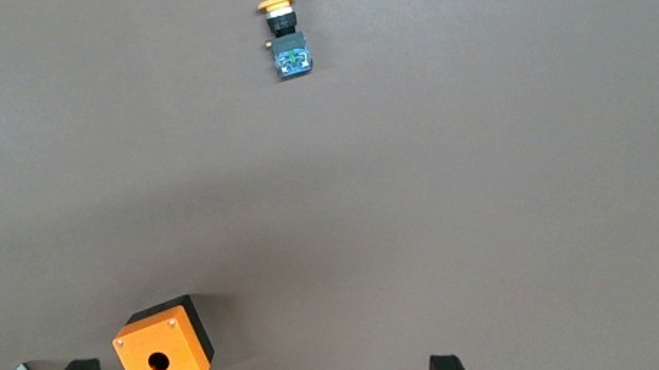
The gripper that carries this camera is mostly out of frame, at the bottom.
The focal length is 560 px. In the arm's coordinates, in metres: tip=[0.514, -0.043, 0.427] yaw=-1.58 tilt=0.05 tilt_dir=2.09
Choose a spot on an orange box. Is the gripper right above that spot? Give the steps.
Orange box: pixel (163, 346)
Going straight down, the gripper lands at: (306, 163)
Error right in the picture ~ -0.144 m
Error up in the picture ~ -0.174 m
Picture right, in the arm's axes = (cos(yaw), sin(yaw)) = (cos(-1.58), sin(-1.58)) = (-0.009, -1.000)
Picture up, in the arm's axes = (-sin(yaw), cos(yaw)) = (1.000, -0.009)
Move = error right * picture right + error up * picture up = -0.144 * (-0.009, -1.000) + (-0.174) * (1.000, -0.009) = (-0.173, 0.146) m
Target = tip + move = (0.514, -0.043) + (-0.173, 0.146) = (0.341, 0.103) m
Length of the move = sqrt((-0.173)**2 + 0.146**2) = 0.226 m
Lined up (within 0.02 m)? 0.226 >= 0.02, so no
